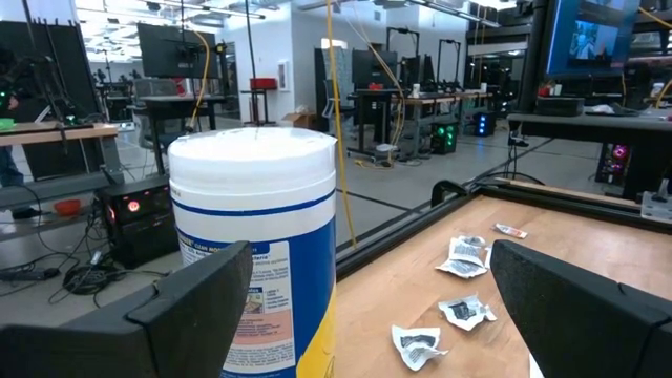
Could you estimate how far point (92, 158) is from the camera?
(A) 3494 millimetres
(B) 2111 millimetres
(B) 2111 millimetres

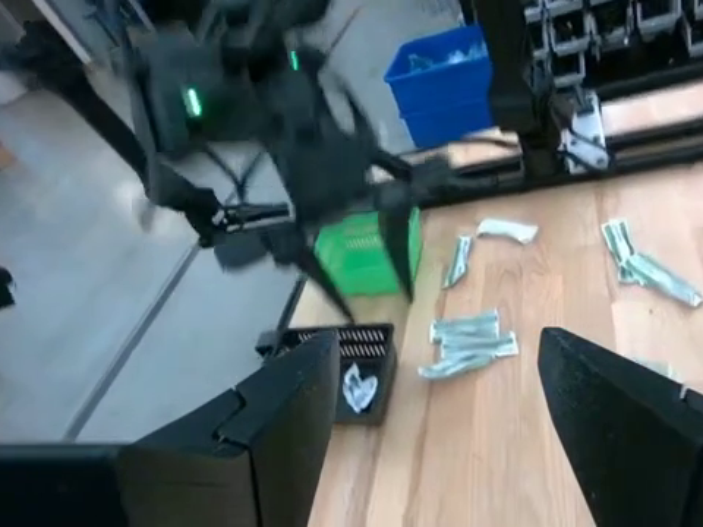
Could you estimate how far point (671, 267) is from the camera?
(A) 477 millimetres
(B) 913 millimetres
(A) 477 millimetres

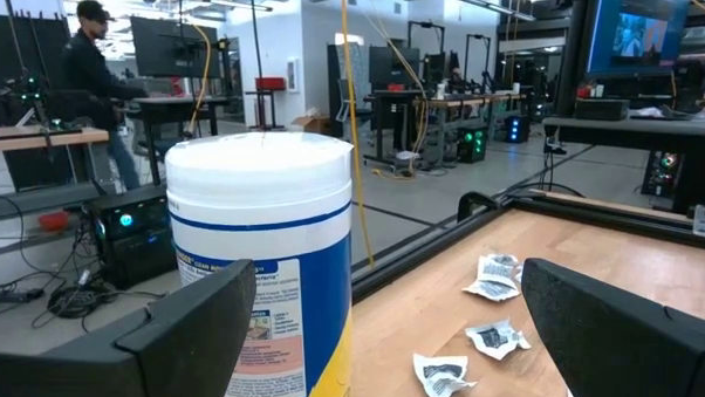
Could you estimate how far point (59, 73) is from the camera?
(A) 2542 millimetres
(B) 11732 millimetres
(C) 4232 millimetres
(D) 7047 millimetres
(A) 2542 millimetres

